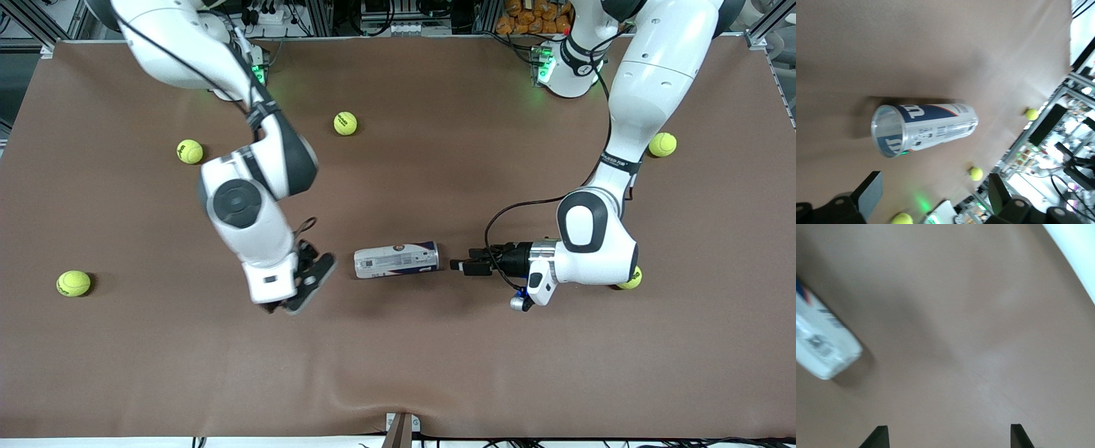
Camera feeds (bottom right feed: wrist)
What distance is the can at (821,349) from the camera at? 11.0 inches
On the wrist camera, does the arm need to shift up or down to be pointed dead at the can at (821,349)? Up
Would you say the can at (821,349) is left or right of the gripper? Left
